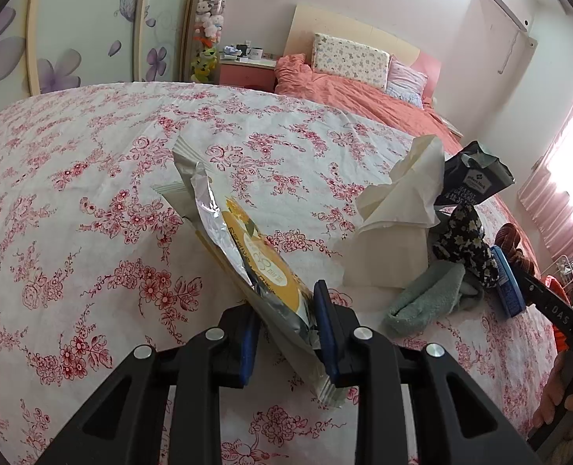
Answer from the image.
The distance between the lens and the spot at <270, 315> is 0.091 metres.
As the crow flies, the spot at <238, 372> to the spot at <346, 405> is 0.076 metres.
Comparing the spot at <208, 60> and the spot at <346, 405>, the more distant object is the spot at <208, 60>.
